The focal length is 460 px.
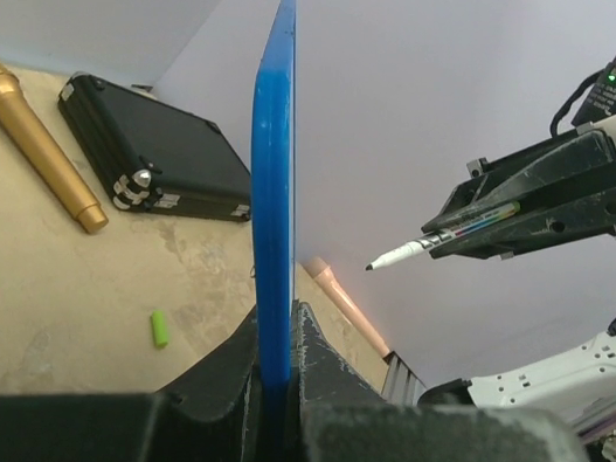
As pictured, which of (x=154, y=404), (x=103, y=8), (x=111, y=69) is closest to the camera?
(x=154, y=404)

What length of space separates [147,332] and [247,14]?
26.51 inches

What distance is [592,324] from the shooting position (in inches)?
30.62

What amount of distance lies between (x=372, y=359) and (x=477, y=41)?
0.583 metres

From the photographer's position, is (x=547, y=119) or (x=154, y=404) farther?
(x=547, y=119)

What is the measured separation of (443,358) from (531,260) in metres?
0.244

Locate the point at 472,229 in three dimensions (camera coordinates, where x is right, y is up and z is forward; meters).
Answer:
(0.107, 0.001, 0.295)

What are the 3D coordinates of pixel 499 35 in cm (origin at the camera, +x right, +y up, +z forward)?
(32.1, 32.7, 75.9)

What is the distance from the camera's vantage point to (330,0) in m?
0.835

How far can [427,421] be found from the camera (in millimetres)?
38

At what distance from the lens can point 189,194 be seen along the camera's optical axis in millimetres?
627

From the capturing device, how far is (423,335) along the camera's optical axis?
0.870 meters

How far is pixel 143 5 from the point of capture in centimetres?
75.2

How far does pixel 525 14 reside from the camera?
2.439 ft

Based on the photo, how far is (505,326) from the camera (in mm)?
822

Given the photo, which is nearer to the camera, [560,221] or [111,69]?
[560,221]

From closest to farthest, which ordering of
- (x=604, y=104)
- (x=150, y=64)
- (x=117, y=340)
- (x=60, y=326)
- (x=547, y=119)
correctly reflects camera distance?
1. (x=604, y=104)
2. (x=60, y=326)
3. (x=117, y=340)
4. (x=547, y=119)
5. (x=150, y=64)

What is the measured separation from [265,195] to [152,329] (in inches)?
17.52

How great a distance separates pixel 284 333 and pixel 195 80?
941mm

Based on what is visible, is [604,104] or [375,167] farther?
[375,167]

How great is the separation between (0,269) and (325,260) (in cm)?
59.7

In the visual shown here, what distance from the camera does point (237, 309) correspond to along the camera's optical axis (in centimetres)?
61.6

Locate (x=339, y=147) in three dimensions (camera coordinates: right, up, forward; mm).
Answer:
(60, 157, 867)
